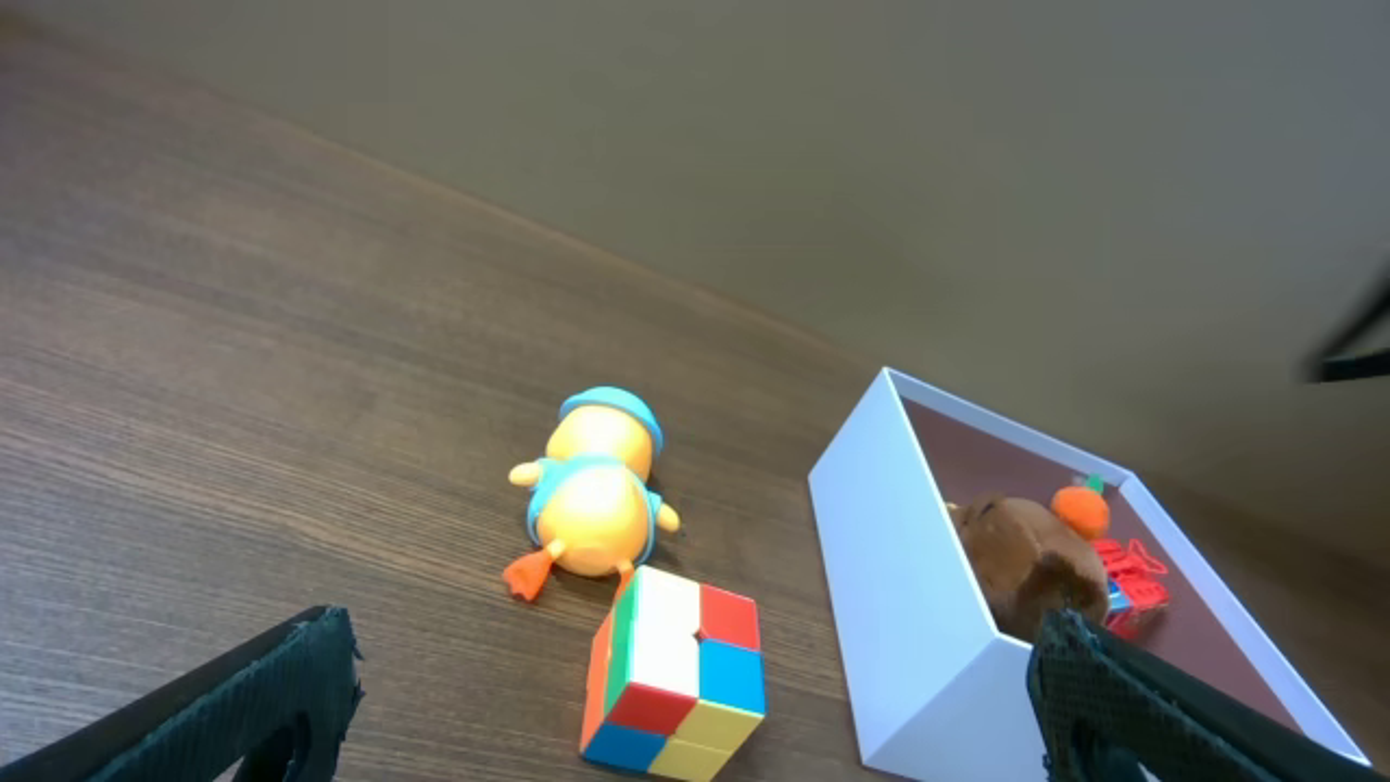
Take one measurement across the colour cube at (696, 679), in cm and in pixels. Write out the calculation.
Physical span: about 6.4 cm
Edges: (591, 660), (762, 691)
Apparent span = sqrt((762 - 591)^2 + (691 - 660)^2) = 174 px
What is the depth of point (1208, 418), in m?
0.708
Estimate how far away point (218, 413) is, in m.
0.297
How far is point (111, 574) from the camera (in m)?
0.228
